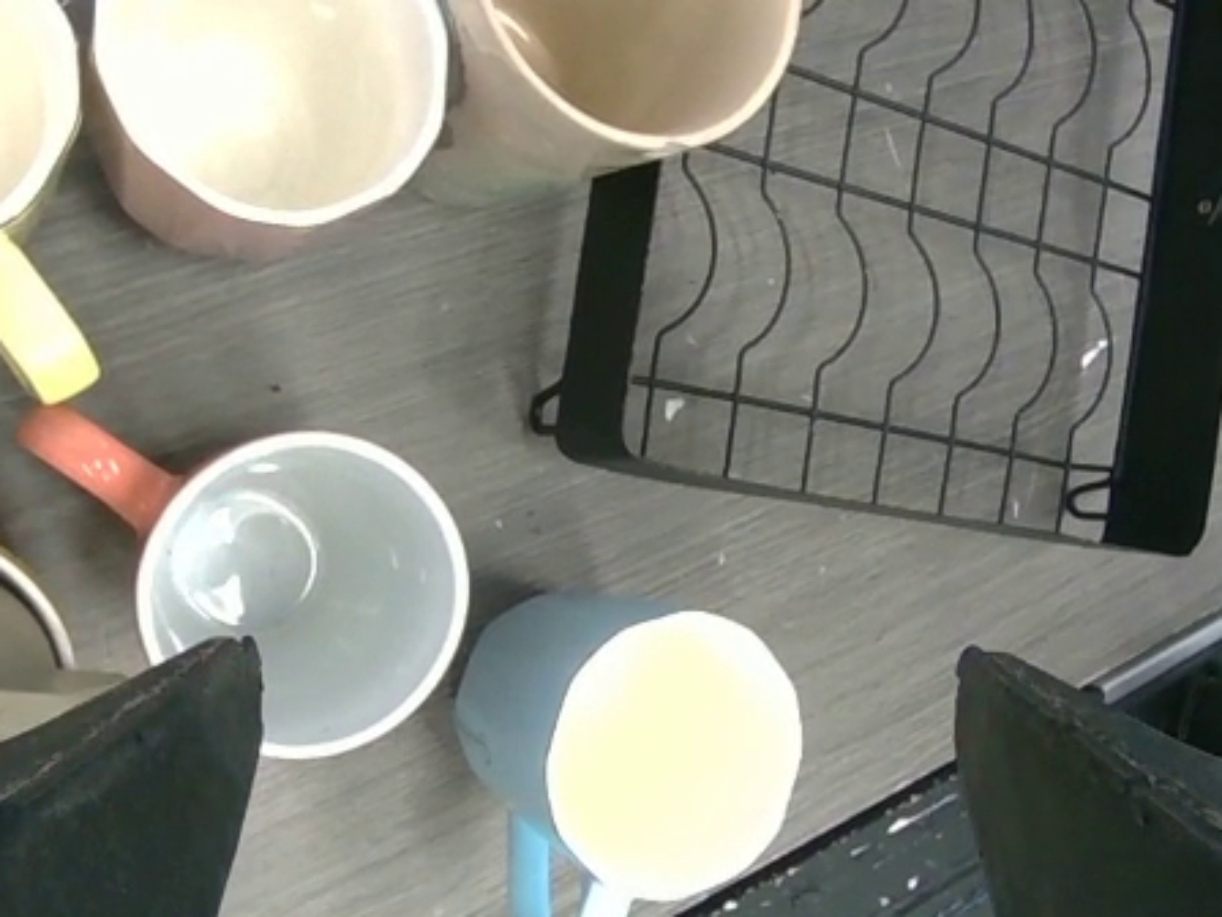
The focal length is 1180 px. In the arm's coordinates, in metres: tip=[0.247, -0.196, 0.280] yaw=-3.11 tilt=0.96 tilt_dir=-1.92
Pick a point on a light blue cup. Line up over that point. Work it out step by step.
Light blue cup: at (647, 749)
Where the gripper would land: (262, 577)
Error right in the image: about 0.094 m
Error up in the image: about -0.047 m
Image right, in the arm's axes = (cos(yaw), sin(yaw)) = (cos(-3.11), sin(-3.11)) = (-1.000, -0.032)
Image up, in the arm's axes = (-sin(yaw), cos(yaw)) = (0.032, -1.000)
Move = error right * image right + error up * image up = 0.094 * (-1.000, -0.032) + (-0.047) * (0.032, -1.000) = (-0.096, 0.044) m
Target = tip + move = (0.247, -0.196) + (-0.096, 0.044) = (0.151, -0.152) m
Distance to move = sqrt((-0.096)^2 + 0.044^2) = 0.106 m
Lined up before the move (within 0.02 m)? 0.106 >= 0.02, so no
